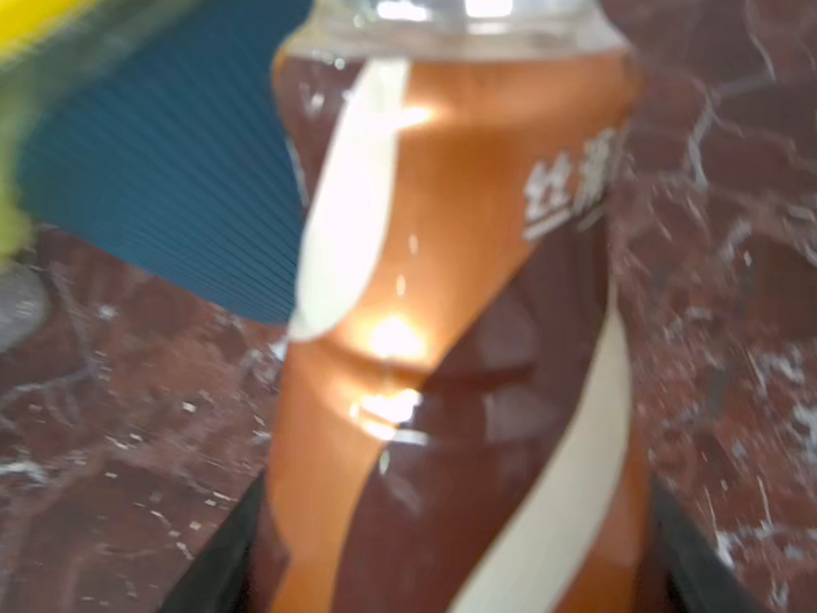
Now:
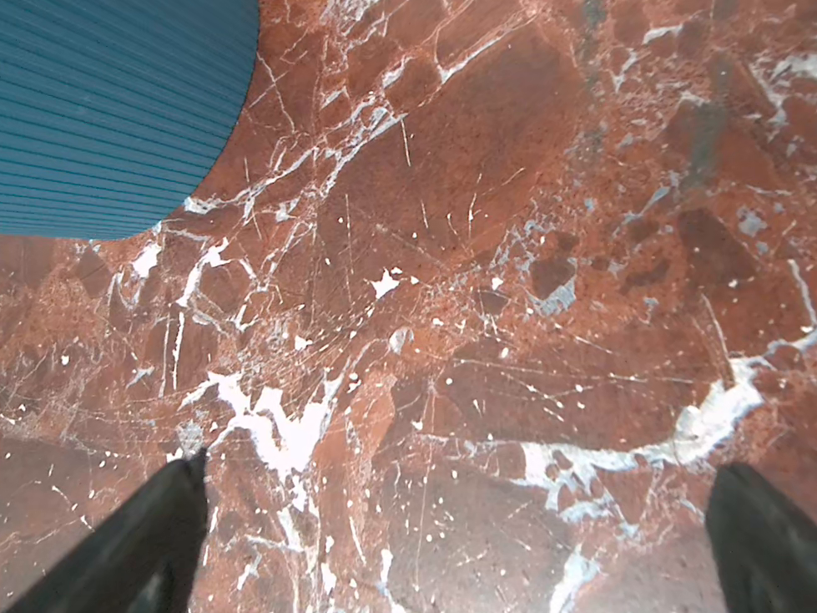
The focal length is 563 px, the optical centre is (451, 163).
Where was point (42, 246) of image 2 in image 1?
[183, 307]
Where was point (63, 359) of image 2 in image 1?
[187, 406]
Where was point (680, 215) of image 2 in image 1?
[696, 432]
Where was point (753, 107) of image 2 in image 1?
[747, 377]
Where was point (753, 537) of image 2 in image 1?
on the gripper
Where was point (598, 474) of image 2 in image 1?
hidden
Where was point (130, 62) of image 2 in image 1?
hidden
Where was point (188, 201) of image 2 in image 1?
hidden
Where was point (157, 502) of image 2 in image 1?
on the gripper
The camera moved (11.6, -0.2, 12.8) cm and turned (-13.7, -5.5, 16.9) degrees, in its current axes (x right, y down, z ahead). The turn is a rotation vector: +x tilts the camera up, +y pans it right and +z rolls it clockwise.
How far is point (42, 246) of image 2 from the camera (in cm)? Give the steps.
Same point in image 1: (183, 307)
Lens distortion: small, but non-square pixels can throw off triangulation
Depth by eye ≈ 35.9 cm
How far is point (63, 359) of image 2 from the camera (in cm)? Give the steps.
Same point in image 1: (187, 406)
Lens distortion: small, but non-square pixels can throw off triangulation
Depth by eye ≈ 32.6 cm
